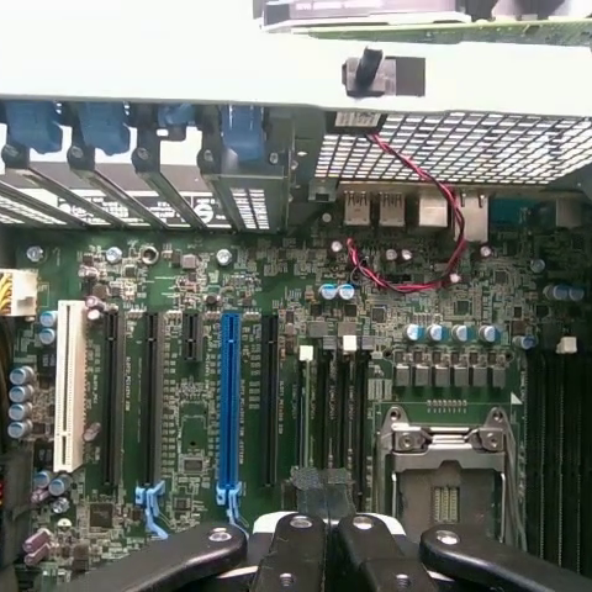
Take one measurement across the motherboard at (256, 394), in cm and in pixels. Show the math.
Physical size ≈ 27.3 cm
Opposite edges: (16, 411), (528, 375)
Size in pixels = √((528 - 16)² + (411 - 375)²) = 513 px
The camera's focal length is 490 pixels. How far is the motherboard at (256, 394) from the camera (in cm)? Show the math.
Depth = focal length · physical size / size in pixels = 490 · 27.3 / 513 = 26.1 cm
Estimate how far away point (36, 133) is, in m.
0.142
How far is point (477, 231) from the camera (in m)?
0.238
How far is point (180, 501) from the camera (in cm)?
25.7
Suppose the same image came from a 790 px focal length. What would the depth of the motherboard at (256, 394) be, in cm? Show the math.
Depth = focal length · physical size / size in pixels = 790 · 27.3 / 513 = 42.0 cm
